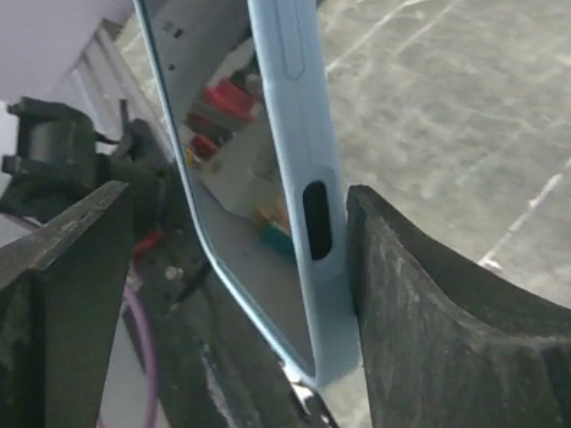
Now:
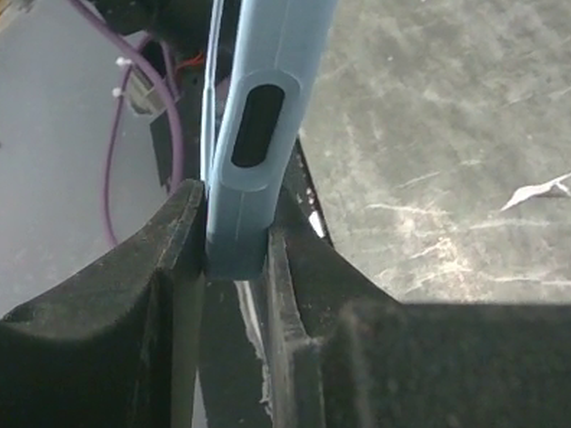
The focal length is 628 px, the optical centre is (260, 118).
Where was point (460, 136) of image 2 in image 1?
hidden
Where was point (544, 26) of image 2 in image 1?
[432, 123]
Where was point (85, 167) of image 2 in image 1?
hidden
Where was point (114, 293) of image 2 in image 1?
on the gripper
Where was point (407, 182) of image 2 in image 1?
hidden
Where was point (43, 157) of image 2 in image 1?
hidden
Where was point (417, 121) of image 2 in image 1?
hidden
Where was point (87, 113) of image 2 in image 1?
hidden
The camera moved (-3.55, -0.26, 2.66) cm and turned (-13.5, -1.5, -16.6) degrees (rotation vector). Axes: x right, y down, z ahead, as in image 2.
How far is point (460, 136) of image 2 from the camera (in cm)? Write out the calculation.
In image 1: hidden, so can't triangulate
Depth ≈ 35.6 cm
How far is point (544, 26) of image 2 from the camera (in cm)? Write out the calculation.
In image 1: (432, 123)
Lens distortion: small
Without the rotation = (432, 123) rotated by (13.5, 1.5, 16.6) degrees = (466, 28)
Shift in x = 466 - 544 = -78 px
Pixels from centre = 466 - 260 = 206 px
Depth = (focal length * move right - pixels from centre * move ahead) / shift = (628 * (-3.55) - 206 * 2.66) / (-78) = (-2229.4 - 547.96) / (-78) = -2777.36 / (-78) = 35.6 cm
